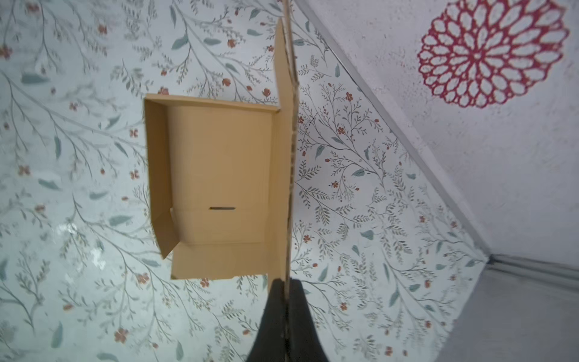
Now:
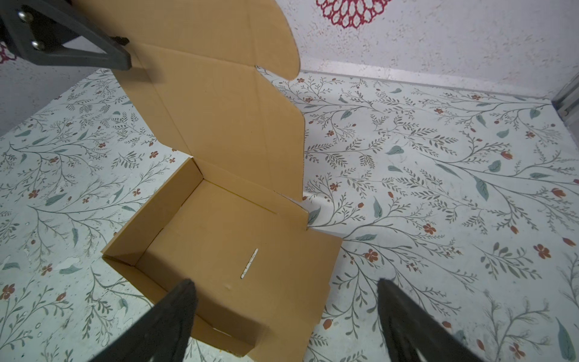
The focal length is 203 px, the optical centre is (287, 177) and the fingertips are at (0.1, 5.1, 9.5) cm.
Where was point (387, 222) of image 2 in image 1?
[323, 288]
